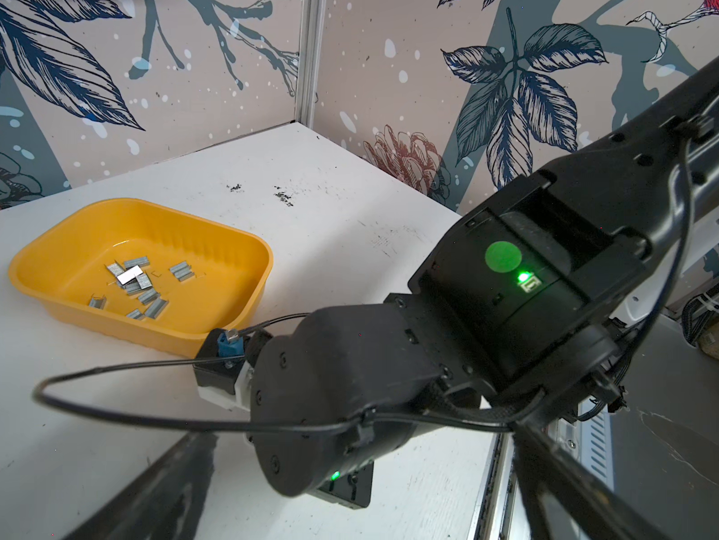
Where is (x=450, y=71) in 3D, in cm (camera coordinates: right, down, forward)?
(19.1, -38.6, 62.3)

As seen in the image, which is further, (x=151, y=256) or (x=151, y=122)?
(x=151, y=122)

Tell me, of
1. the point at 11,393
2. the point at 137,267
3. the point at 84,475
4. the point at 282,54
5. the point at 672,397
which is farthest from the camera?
the point at 282,54

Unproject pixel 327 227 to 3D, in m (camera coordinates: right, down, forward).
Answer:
(-0.059, -0.075, 0.572)

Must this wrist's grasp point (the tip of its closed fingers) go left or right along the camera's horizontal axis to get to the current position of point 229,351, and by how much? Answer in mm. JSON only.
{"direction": "left", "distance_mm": 92}

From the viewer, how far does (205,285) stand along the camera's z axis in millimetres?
425

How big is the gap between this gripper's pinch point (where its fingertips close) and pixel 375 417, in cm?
0.9

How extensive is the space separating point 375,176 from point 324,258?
1.044ft

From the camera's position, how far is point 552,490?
0.08m

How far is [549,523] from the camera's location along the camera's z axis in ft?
0.26

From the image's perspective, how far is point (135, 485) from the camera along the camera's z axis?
0.07m

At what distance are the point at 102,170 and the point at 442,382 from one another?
0.67 meters

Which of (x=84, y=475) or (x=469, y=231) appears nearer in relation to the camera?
(x=469, y=231)

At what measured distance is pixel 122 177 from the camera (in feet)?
1.75

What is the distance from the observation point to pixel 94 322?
1.051 feet

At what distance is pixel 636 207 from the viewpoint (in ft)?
0.41

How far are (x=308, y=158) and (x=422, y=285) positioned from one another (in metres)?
0.63

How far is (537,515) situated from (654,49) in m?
0.68

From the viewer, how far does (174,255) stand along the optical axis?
0.45m

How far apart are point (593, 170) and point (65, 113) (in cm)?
67.1

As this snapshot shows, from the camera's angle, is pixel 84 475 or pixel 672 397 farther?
pixel 672 397

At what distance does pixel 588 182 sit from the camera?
13.7 cm

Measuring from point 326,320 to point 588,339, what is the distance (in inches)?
4.00

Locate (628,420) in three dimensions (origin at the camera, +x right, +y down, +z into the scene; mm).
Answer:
(386, 202, 436)

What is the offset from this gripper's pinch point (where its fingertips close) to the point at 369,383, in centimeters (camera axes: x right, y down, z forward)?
(0.3, -1.3, 0.9)

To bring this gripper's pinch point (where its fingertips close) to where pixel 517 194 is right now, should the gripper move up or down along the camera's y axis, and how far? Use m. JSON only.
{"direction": "up", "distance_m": 0.083}

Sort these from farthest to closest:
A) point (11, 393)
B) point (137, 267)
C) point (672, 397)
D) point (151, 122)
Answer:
point (151, 122)
point (672, 397)
point (137, 267)
point (11, 393)
